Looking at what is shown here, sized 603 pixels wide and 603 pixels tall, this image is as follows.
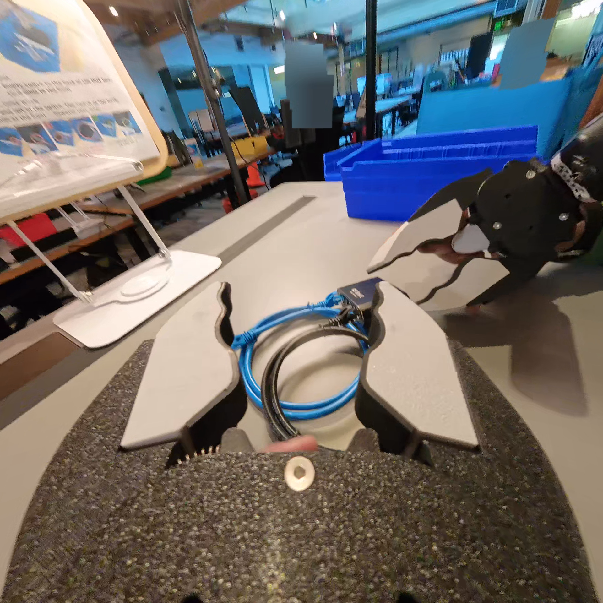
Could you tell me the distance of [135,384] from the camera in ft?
0.234

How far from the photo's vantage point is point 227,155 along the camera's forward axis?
27.41 inches

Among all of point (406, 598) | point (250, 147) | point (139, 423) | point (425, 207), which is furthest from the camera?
point (250, 147)

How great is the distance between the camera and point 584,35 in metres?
3.764

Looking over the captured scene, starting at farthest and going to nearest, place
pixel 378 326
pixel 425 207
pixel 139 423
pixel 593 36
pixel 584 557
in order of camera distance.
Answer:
pixel 593 36 > pixel 425 207 > pixel 584 557 > pixel 378 326 > pixel 139 423

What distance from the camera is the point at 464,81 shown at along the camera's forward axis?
4.248 meters

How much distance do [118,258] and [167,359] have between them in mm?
1818

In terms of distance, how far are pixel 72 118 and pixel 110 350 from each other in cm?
31.5

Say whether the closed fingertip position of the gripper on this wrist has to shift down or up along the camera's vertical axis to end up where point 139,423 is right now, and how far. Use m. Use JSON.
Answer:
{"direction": "down", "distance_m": 0.040}

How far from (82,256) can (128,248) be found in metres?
0.514

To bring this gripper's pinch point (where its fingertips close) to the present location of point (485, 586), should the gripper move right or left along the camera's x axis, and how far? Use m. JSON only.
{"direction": "right", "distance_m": 0.028}

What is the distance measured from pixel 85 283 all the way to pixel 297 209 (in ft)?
7.468

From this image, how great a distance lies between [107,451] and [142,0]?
8.298 m

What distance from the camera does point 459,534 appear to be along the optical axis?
0.042 metres

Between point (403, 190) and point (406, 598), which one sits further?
point (403, 190)

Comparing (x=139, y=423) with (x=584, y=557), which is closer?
(x=139, y=423)

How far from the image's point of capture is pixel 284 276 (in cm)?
37.8

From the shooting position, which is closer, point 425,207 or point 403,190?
point 425,207

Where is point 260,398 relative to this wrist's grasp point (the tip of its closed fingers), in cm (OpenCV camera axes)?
(-3.2, 8.8, 6.1)

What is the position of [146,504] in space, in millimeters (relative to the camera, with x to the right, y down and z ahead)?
(-28, 36, 45)

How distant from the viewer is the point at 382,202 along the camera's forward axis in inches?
17.94

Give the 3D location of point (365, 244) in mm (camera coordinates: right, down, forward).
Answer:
(105, -94, 416)

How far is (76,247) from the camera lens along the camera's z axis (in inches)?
48.86

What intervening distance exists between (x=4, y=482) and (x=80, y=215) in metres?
1.862

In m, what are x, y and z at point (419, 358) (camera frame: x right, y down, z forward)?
(0.038, 0.018, 0.080)

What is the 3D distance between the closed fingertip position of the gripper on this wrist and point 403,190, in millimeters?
371

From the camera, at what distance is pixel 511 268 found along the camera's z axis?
0.205m
